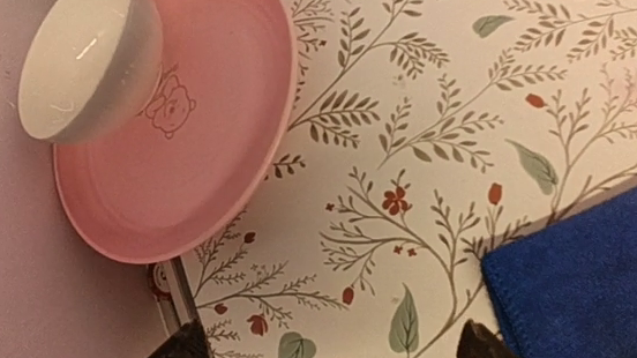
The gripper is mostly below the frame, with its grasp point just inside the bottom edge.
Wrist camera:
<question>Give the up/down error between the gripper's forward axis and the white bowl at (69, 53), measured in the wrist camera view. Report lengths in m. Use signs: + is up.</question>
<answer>0.047</answer>
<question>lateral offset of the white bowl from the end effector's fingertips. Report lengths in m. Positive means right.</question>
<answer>-0.186</answer>
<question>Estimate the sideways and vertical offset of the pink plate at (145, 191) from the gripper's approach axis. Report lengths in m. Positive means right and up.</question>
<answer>-0.118, -0.037</answer>
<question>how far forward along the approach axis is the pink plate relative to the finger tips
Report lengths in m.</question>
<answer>0.132</answer>
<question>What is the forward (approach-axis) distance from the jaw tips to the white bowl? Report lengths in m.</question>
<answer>0.174</answer>
